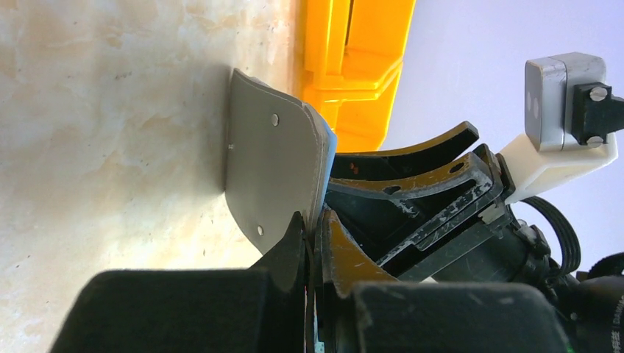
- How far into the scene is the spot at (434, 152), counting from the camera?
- 201 millimeters
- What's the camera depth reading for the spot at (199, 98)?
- 209 millimeters
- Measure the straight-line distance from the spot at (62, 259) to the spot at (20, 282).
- 17 millimeters
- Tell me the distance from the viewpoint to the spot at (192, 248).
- 250 millimeters
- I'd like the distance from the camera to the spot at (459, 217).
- 159 millimeters
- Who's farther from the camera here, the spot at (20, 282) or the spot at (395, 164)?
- The spot at (395, 164)
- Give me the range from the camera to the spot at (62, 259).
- 153 millimeters
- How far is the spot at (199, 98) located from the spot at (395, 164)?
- 136 millimeters
